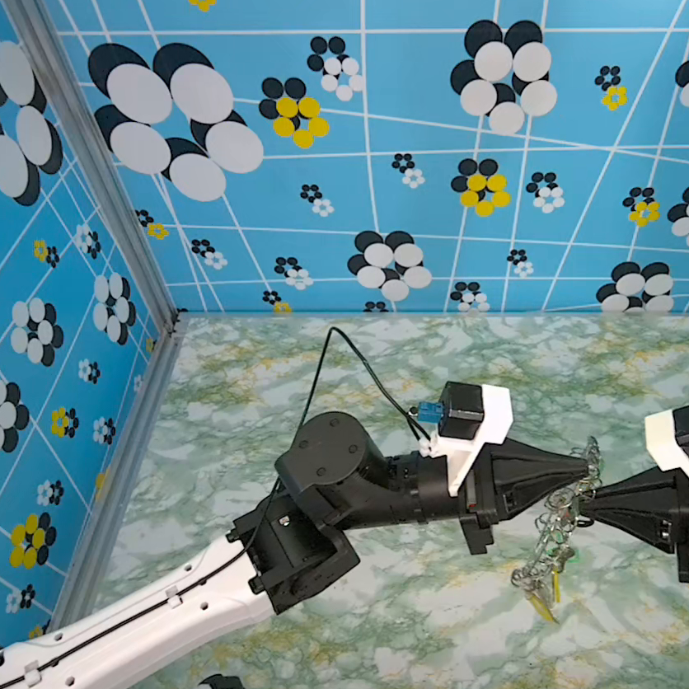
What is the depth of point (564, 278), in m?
1.195
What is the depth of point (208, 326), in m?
1.213
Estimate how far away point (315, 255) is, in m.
1.156
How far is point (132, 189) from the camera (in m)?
1.036
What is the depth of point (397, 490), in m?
0.478
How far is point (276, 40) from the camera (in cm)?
86.8
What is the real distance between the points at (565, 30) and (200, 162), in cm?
60.1
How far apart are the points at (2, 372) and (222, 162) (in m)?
0.460
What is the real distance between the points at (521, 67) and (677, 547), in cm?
71.3
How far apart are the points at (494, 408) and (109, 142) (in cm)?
87.4
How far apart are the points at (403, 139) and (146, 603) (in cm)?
78.5
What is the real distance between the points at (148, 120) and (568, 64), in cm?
64.8
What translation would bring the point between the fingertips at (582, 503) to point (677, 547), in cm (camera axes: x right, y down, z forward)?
7.1, 3.1, -1.8
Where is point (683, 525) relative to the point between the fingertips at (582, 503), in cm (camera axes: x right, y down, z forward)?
6.3, 0.5, -4.9
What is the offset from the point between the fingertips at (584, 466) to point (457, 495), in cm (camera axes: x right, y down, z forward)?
-10.2, 1.8, -2.6
